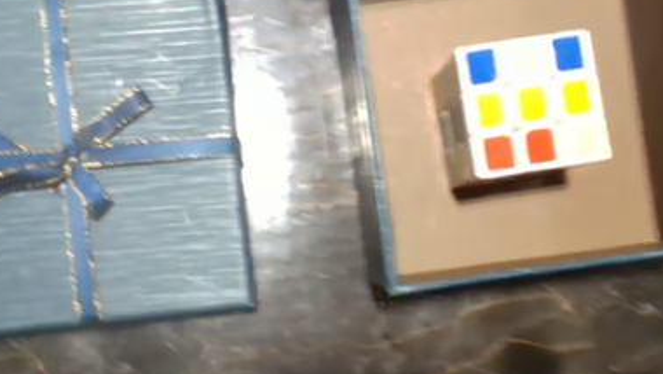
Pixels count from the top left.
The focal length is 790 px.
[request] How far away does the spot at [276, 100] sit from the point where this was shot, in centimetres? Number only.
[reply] 38.9
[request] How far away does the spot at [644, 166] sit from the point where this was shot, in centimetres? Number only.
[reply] 40.0
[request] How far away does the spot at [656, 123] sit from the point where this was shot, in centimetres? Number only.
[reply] 38.8
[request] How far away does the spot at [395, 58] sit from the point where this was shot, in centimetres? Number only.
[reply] 39.5
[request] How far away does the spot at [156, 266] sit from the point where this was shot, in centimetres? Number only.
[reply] 34.7
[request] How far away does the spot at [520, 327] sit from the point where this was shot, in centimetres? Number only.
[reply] 38.9
